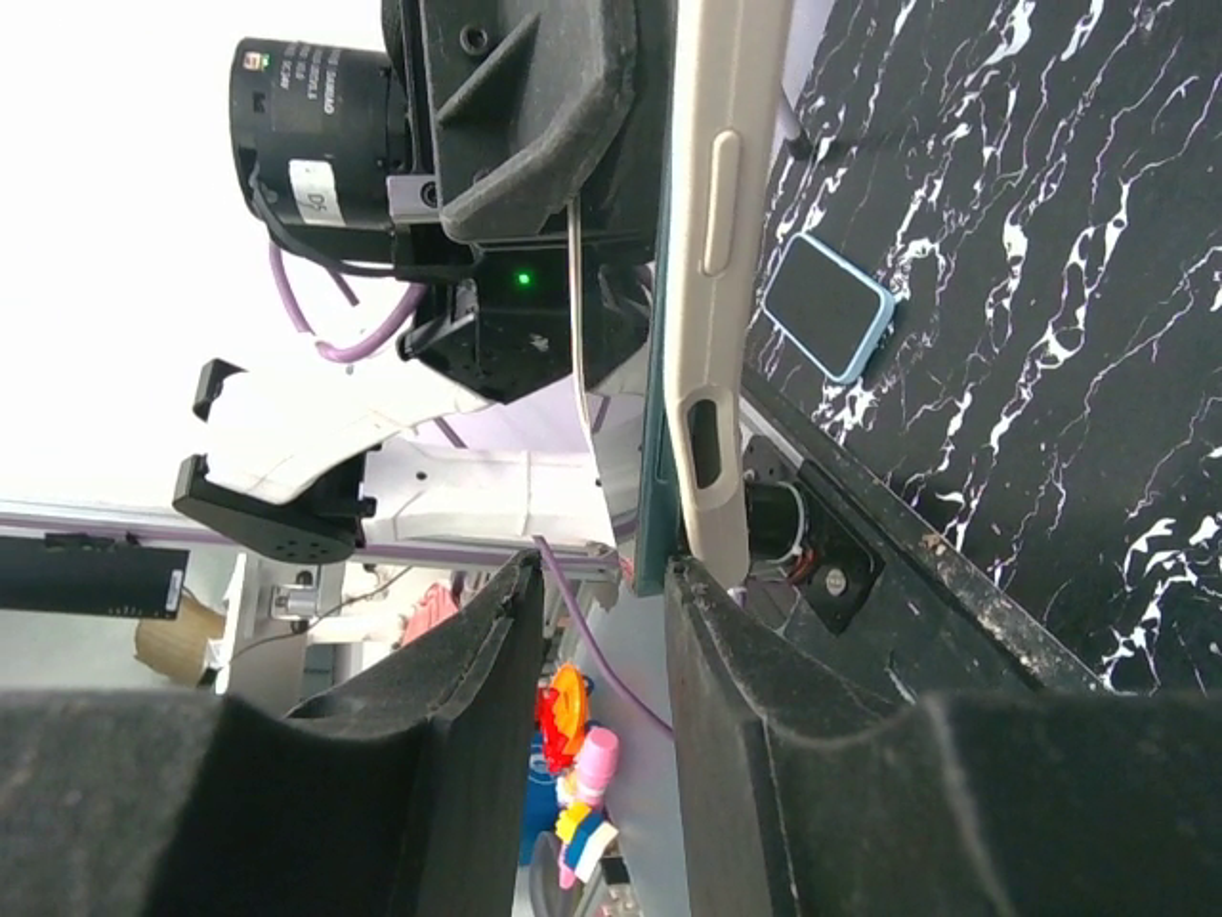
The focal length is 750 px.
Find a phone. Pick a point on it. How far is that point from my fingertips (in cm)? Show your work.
Where the fingertips would meet: pixel (604, 566), depth: about 14.9 cm
Phone: pixel (825, 304), depth: about 59.4 cm
Forward = object depth - fingertip depth = 59.4 - 14.9 = 44.5 cm
Right of the fingertips: about 17.1 cm
Down from the fingertips: about -14.8 cm
Distance = sqrt(forward^2 + right^2 + down^2) = sqrt(44.5^2 + 17.1^2 + (-14.8)^2) = 49.9 cm
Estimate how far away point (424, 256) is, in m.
0.27
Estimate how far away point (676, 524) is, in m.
0.12
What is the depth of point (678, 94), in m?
0.08
